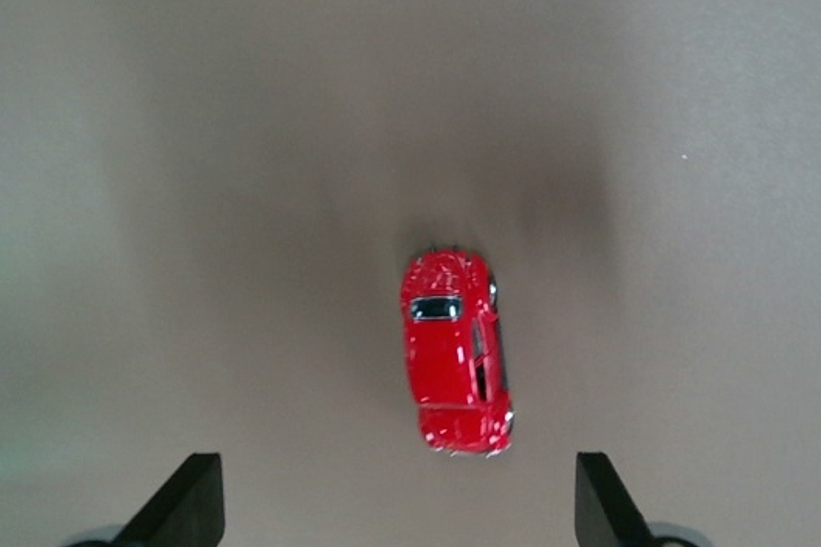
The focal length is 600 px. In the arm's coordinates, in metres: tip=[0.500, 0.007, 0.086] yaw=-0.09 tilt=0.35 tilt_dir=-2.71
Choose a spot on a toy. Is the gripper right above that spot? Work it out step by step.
Toy: pixel (454, 372)
Spot straight below the gripper: (463, 359)
Offset right in the image ≈ -0.003 m
Offset up in the image ≈ -0.006 m
Image right, in the arm's axes = (cos(yaw), sin(yaw)) = (cos(-0.09), sin(-0.09)) = (0.996, -0.090)
Image up, in the arm's axes = (-sin(yaw), cos(yaw)) = (0.090, 0.996)
Move = offset right * image right + offset up * image up = -0.003 * (0.996, -0.090) + (-0.006) * (0.090, 0.996) = (-0.004, -0.006) m
Goal = tip + move = (0.500, 0.007) + (-0.004, -0.006) = (0.496, 0.001) m
Length of the move = sqrt((-0.004)^2 + (-0.006)^2) = 0.007 m
Lined up (within 0.02 m)? 0.007 < 0.02, so yes
